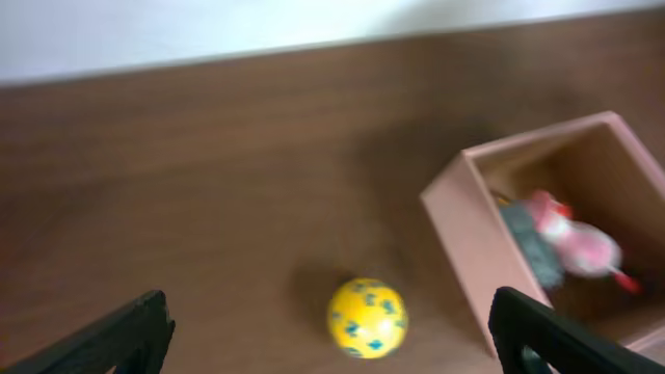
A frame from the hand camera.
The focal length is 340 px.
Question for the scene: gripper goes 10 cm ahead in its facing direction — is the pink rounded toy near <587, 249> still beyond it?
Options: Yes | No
Yes
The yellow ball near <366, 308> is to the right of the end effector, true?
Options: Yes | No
Yes
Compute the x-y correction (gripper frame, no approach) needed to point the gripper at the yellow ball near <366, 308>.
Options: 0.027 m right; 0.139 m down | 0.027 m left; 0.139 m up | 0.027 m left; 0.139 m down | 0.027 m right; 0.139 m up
0.027 m right; 0.139 m down
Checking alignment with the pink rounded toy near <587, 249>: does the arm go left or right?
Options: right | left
right
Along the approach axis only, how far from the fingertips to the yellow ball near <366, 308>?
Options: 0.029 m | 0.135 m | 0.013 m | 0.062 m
0.135 m
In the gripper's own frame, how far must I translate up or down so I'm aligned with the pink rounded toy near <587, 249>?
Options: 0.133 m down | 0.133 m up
0.133 m down
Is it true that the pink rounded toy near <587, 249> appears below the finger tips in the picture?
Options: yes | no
no
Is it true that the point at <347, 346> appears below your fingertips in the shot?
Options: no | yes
yes
